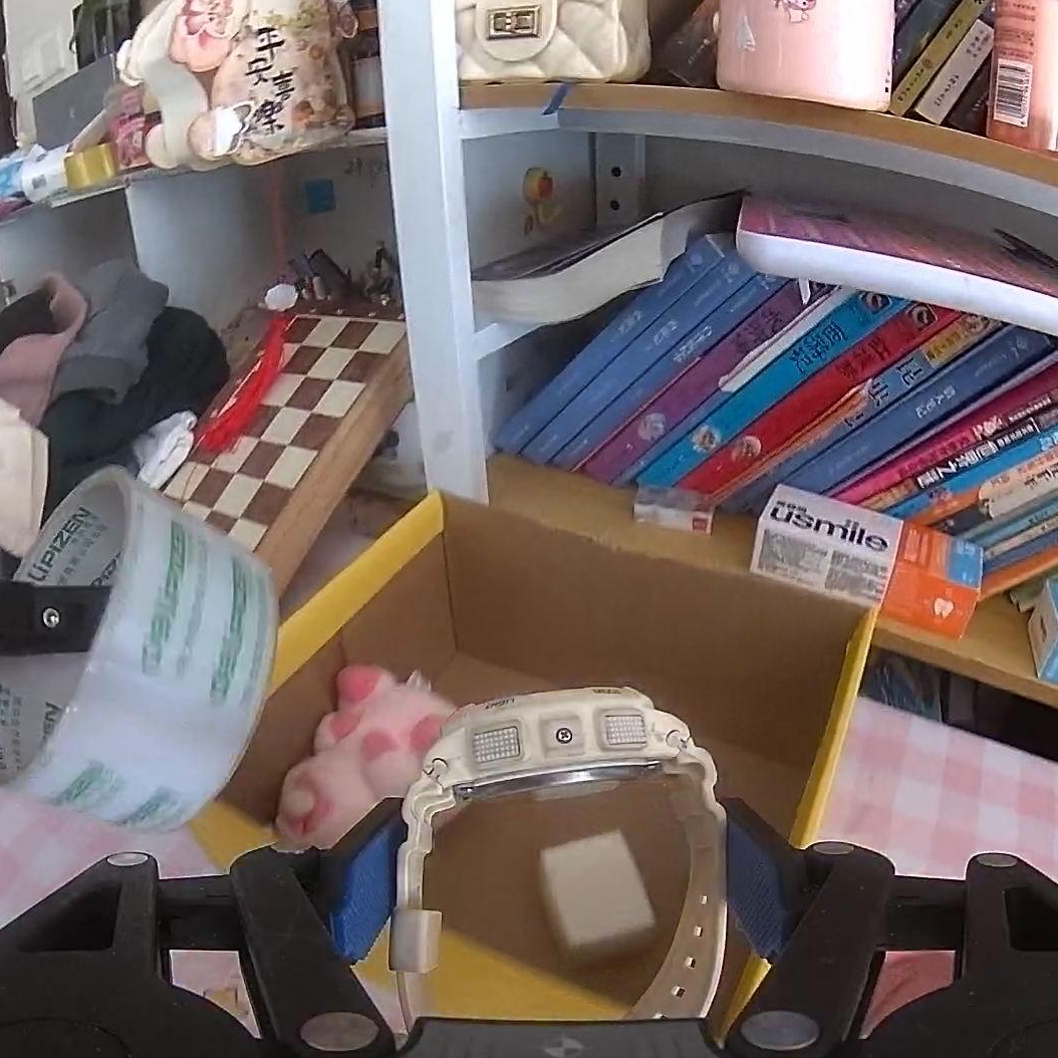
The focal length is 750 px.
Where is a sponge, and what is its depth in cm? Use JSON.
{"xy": [596, 902], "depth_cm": 31.2}
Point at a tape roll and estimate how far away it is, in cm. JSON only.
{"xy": [134, 735], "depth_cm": 15.1}
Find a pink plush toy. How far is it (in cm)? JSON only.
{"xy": [384, 721], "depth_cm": 33.9}
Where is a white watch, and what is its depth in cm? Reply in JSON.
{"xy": [591, 735], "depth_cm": 12.5}
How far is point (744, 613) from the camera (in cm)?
35.4
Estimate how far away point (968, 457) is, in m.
0.40
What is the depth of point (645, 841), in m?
0.37
